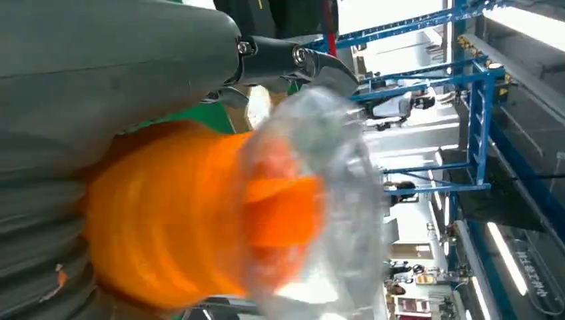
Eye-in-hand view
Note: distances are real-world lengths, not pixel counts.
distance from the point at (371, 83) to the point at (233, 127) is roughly 2.4 m
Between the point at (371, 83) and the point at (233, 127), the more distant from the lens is the point at (371, 83).
